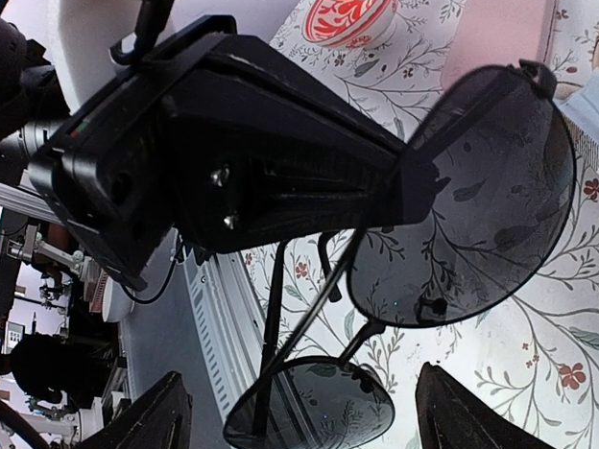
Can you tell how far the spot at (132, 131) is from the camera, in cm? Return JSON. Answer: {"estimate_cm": 7}
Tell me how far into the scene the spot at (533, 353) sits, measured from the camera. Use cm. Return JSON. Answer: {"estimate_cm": 14}
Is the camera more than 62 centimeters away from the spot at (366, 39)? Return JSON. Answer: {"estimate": false}
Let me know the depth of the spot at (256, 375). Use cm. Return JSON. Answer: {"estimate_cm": 31}
